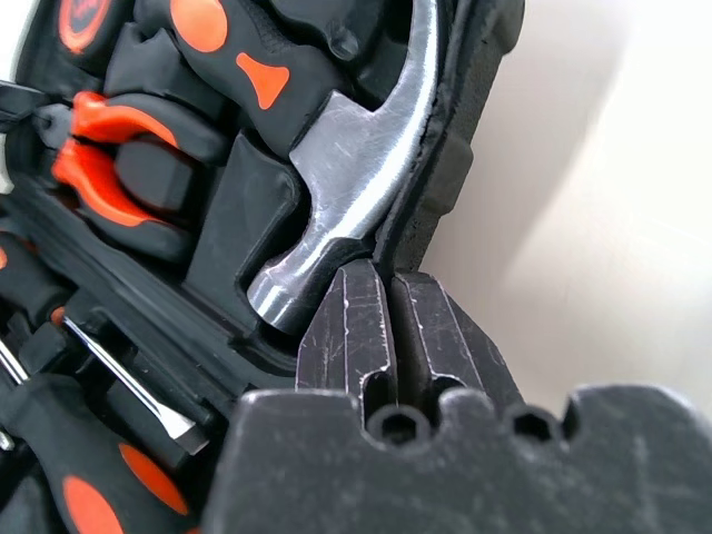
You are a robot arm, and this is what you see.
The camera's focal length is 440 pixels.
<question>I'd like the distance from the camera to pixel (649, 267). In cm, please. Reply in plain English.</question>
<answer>Roughly 12.0 centimeters from the viewpoint.</answer>
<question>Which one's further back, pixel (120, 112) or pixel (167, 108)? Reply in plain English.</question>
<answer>Pixel (120, 112) is farther.</answer>
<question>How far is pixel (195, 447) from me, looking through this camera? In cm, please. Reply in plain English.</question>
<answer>Pixel (195, 447) sits about 10.7 centimeters away.</answer>
